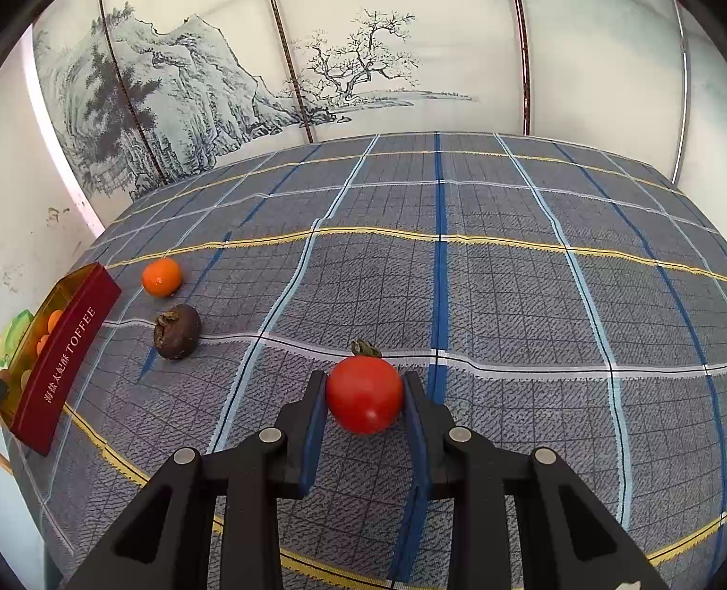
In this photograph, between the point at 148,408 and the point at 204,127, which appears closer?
the point at 148,408

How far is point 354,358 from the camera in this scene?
115 millimetres

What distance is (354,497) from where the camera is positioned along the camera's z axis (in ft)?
0.33

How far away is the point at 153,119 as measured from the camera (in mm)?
545

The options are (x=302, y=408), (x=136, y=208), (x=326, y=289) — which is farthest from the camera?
(x=136, y=208)

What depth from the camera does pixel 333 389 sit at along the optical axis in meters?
0.11

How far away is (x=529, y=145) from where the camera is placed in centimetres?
36.3

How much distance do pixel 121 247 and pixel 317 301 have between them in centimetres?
46.2

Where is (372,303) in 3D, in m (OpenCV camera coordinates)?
(0.006, 0.005, 0.179)

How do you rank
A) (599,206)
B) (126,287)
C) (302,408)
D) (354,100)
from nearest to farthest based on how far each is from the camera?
(302,408) < (599,206) < (126,287) < (354,100)

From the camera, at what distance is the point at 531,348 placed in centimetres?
13.7

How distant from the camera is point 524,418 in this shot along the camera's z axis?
112 mm

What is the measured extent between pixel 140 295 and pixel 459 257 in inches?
12.40

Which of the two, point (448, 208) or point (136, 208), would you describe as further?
point (136, 208)

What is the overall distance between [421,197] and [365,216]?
6.1 cm

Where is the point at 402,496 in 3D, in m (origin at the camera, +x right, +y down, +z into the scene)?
(0.016, 0.083, 0.099)

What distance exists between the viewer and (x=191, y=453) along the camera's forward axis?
0.06m

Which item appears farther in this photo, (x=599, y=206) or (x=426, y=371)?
(x=599, y=206)

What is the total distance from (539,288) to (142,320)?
0.33m

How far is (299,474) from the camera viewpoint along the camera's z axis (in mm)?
63

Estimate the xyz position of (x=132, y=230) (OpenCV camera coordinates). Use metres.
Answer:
(-0.464, -0.136, 0.439)

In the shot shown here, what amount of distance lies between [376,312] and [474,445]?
0.11 meters

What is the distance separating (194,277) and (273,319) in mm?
122
